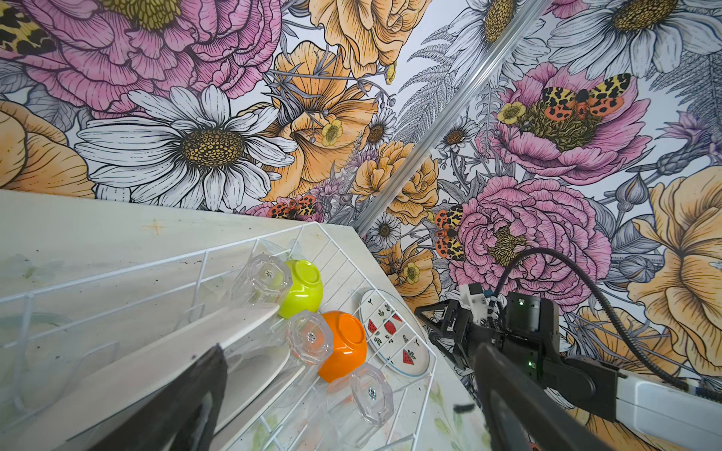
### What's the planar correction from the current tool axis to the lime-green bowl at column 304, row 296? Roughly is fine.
left 7 cm, down 21 cm

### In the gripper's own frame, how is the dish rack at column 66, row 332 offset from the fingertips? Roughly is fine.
left 31 cm, down 14 cm, forward 13 cm

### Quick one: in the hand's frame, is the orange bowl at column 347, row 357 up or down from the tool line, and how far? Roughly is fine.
down 26 cm

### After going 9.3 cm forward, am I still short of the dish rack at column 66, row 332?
yes

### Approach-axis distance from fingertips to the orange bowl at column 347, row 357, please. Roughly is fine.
19 cm

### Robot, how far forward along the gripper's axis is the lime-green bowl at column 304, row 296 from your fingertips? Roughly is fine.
26 cm

